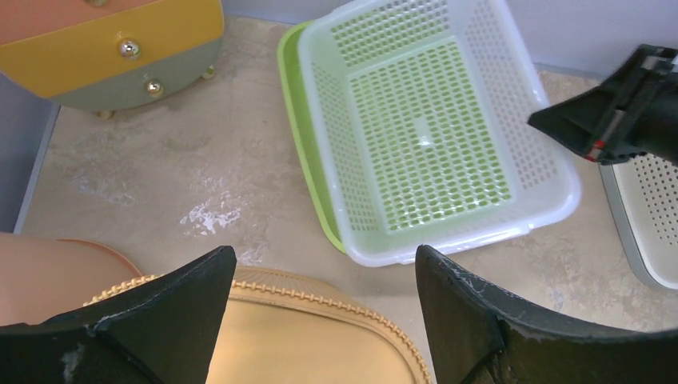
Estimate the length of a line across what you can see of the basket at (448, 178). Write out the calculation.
Real size: about 25.7 cm
Edge pixels: (319, 149), (543, 91)
Apparent size = sqrt((543 - 319)^2 + (149 - 91)^2) = 231 px
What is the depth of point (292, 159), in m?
0.518
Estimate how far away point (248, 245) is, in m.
0.474
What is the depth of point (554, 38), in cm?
61.1
